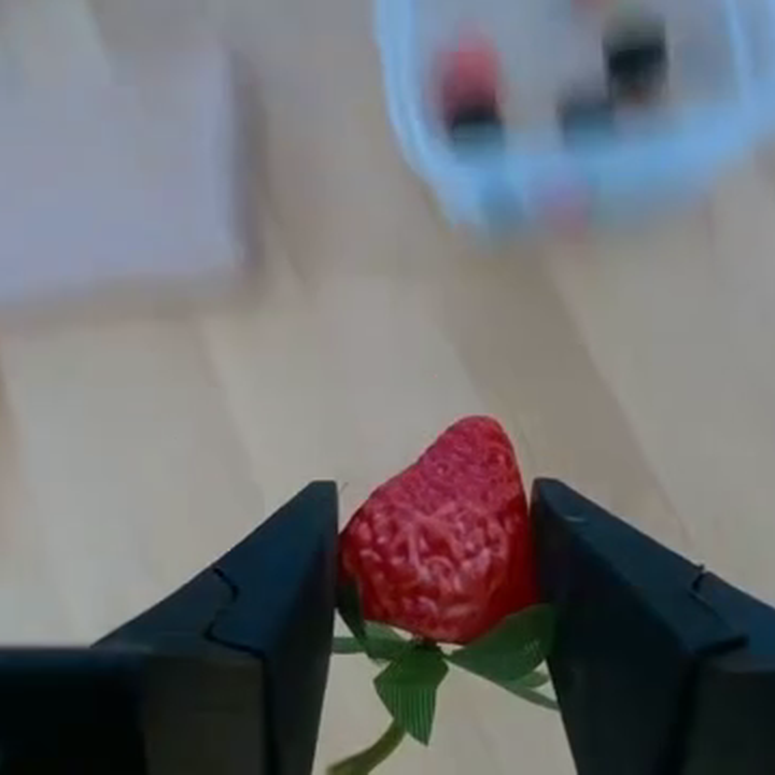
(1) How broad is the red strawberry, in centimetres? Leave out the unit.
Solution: 2.8
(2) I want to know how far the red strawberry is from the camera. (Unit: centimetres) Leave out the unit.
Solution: 9.8
